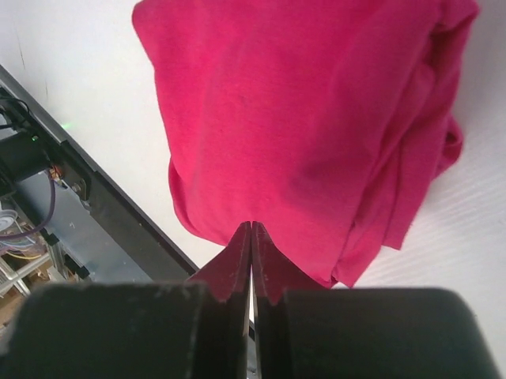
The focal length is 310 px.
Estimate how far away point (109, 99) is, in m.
0.301
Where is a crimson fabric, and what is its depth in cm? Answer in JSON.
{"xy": [311, 128], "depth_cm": 13.4}
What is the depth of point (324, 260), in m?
0.184
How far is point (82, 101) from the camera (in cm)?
33.7
